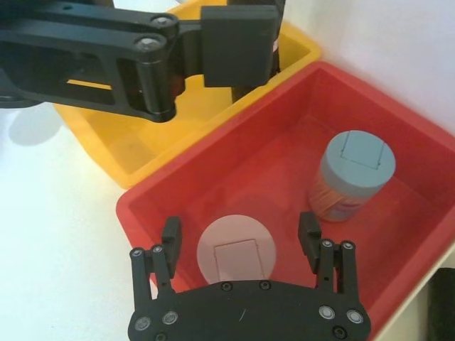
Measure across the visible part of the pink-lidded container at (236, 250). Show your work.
True size ≈ 4.9 cm
Opposite edges: (197, 250), (274, 245)
Size in the image = √((274 − 197)² + (250 − 245)²) = 77 px
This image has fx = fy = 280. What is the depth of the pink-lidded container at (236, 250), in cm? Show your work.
Distance from the camera = focal length × true size ÷ size in the image = 280 × 4.9 ÷ 77 = 17.8 cm
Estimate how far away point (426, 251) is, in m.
0.179
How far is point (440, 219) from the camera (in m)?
0.197
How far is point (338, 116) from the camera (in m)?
0.291
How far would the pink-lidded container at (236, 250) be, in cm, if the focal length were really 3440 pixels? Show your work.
Distance from the camera = focal length × true size ÷ size in the image = 3440 × 4.9 ÷ 77 = 218.9 cm
